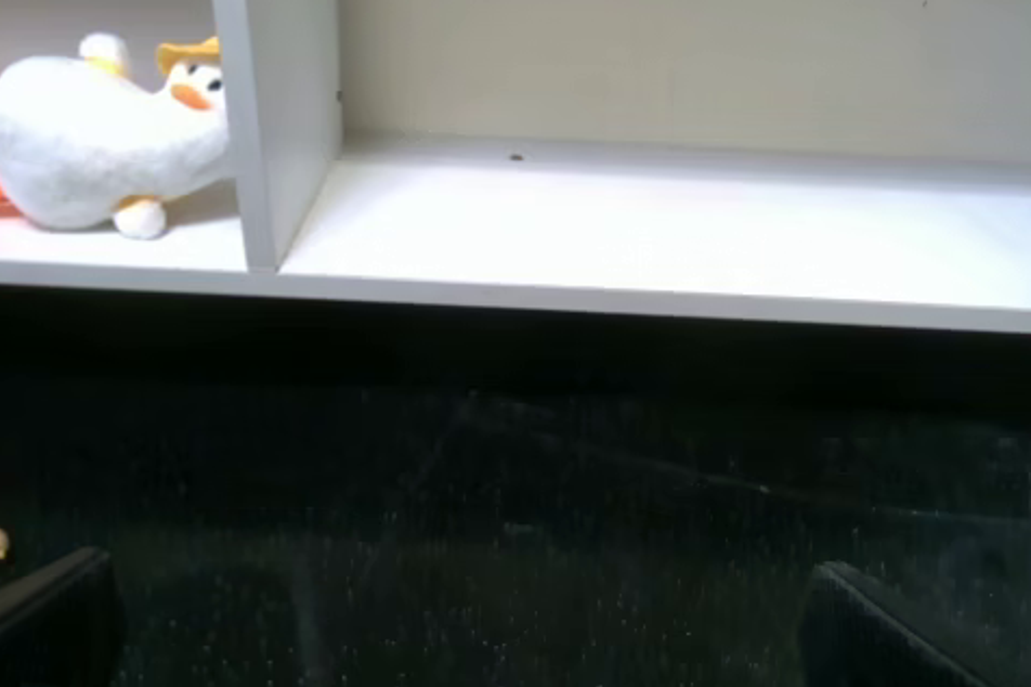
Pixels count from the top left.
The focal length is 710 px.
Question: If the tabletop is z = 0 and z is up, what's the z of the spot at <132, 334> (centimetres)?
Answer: It's 0.0 cm up.

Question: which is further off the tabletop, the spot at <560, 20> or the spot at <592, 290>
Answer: It's the spot at <560, 20>.

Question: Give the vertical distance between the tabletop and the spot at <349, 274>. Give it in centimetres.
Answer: Its height is 9.2 cm.

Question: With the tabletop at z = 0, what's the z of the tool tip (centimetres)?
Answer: The drop is 15.8 cm.

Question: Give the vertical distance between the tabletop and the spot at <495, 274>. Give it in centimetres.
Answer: Its height is 9.2 cm.

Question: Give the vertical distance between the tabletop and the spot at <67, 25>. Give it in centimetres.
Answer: Its height is 15.8 cm.

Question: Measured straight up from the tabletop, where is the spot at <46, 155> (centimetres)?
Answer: Its height is 13.3 cm.

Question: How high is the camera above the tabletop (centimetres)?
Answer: The camera is at 23.9 cm.

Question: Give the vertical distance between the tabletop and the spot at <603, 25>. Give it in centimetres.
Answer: Its height is 16.5 cm.

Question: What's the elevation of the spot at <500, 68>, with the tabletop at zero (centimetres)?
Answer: Its height is 13.7 cm.

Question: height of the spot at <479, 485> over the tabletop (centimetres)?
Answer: Its height is 0.0 cm.

